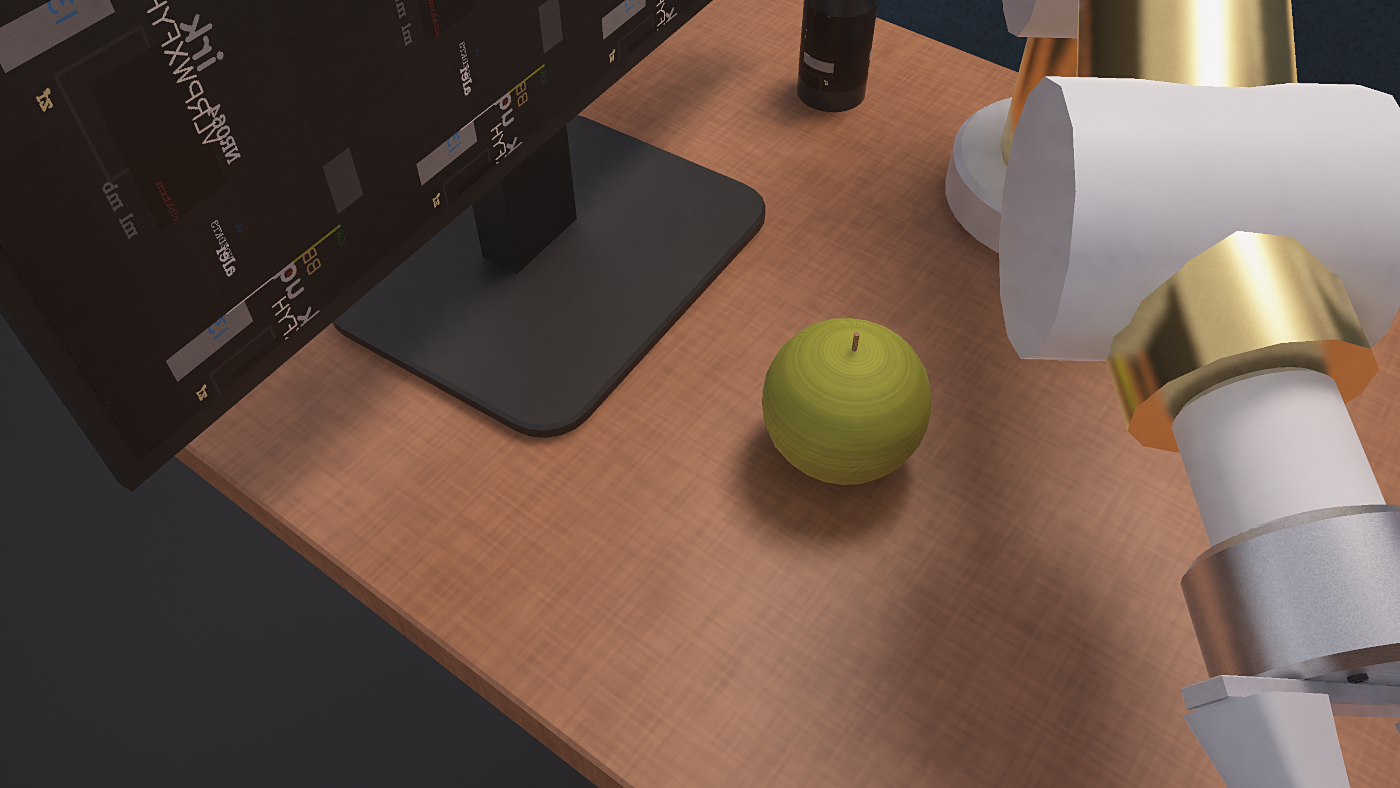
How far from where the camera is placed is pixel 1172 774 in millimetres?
453

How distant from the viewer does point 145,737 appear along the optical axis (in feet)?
4.68

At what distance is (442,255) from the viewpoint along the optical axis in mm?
632

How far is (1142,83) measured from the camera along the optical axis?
0.37 m

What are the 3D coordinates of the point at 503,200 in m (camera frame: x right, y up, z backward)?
(-0.103, 0.101, -0.582)

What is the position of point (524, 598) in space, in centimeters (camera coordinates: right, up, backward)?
(-7.9, -9.2, -50.4)

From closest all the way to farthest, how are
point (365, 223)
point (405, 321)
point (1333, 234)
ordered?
point (1333, 234)
point (365, 223)
point (405, 321)

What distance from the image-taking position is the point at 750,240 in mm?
652

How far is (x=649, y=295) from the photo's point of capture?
2.009 ft

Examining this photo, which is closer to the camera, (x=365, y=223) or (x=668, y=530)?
(x=365, y=223)

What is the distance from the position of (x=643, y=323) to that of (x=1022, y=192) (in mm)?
244

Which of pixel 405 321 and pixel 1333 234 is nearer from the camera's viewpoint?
pixel 1333 234

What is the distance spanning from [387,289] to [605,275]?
120 mm

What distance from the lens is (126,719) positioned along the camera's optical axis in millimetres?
1443

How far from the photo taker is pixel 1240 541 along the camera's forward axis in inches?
12.37

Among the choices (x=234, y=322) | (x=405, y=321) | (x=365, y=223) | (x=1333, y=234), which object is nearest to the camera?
(x=1333, y=234)

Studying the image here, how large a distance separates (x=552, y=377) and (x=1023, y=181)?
26.5 centimetres

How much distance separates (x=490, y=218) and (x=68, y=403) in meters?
0.25

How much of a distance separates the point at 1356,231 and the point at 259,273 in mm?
389

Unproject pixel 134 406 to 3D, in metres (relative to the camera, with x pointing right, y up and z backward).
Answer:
(-0.211, -0.005, -0.417)

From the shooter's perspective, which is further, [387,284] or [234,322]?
[387,284]

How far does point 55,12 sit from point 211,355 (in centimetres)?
14.8

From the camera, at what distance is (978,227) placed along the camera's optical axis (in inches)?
25.36
